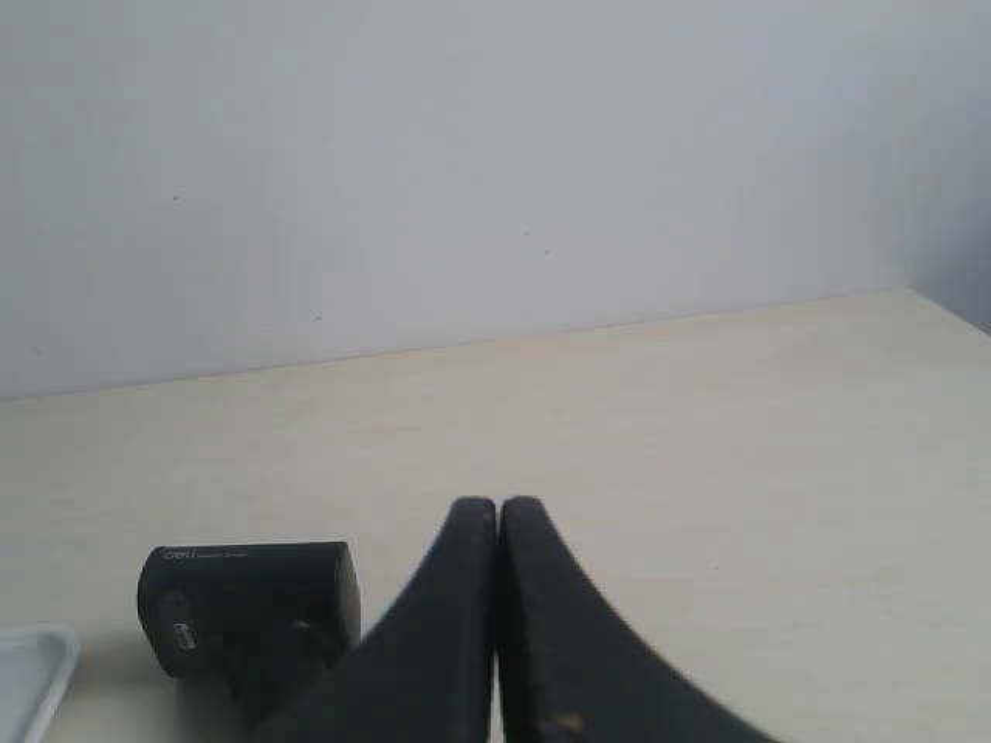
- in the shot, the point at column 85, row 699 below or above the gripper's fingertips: below
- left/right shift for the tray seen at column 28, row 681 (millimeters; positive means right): -234
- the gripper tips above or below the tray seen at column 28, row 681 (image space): above
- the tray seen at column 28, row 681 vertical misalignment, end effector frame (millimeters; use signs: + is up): -224
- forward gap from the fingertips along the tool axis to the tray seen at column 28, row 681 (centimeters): 20.6
